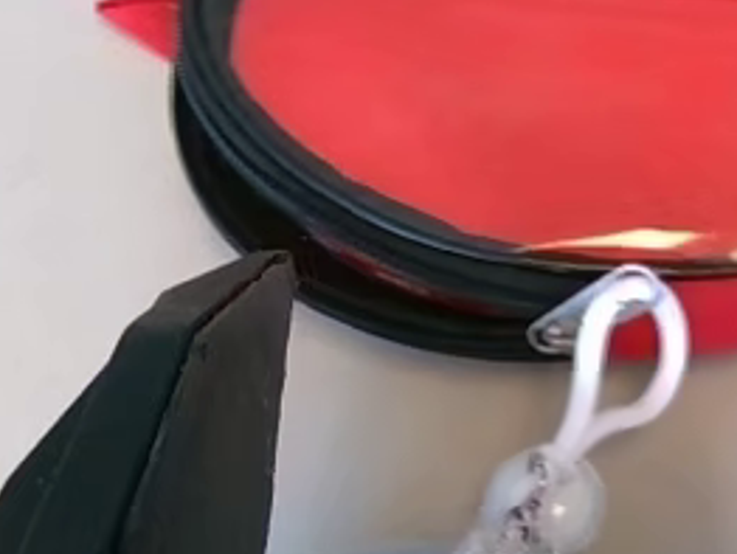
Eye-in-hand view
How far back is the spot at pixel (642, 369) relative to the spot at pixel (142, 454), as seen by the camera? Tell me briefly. About 12.4 cm.
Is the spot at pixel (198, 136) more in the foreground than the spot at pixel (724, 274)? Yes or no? no
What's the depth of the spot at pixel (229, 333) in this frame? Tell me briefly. The depth is 11.1 cm.
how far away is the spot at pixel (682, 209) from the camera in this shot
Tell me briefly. That's 21.5 cm.
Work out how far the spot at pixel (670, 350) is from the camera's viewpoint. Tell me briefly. Depth: 20.1 cm.
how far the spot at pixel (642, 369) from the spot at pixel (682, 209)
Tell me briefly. Somewhere around 3.3 cm.
